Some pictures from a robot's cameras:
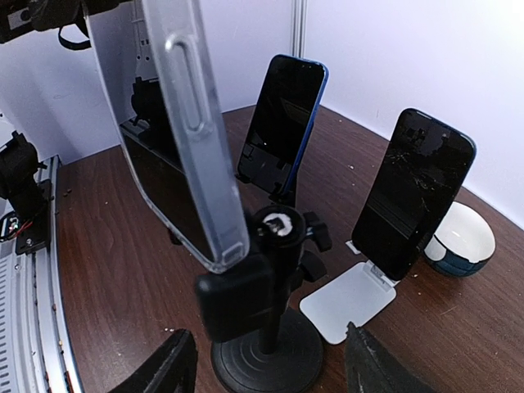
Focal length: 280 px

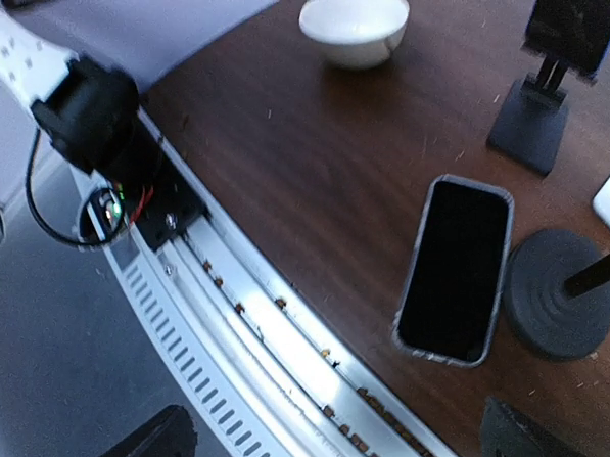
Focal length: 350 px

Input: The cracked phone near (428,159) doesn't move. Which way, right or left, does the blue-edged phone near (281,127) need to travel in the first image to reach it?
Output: right
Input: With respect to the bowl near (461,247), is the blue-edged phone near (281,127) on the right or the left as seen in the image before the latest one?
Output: left
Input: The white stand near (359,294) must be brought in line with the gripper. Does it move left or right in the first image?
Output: left
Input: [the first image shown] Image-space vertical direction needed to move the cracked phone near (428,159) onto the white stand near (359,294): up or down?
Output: down
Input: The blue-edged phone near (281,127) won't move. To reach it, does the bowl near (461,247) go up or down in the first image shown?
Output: up
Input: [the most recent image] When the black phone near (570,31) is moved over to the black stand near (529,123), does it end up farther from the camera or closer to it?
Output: farther
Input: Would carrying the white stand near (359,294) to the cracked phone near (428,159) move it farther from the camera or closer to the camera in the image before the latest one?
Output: closer
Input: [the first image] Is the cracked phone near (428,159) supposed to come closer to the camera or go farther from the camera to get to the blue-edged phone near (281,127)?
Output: farther
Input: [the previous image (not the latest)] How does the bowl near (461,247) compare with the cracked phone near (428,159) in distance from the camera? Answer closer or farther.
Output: farther
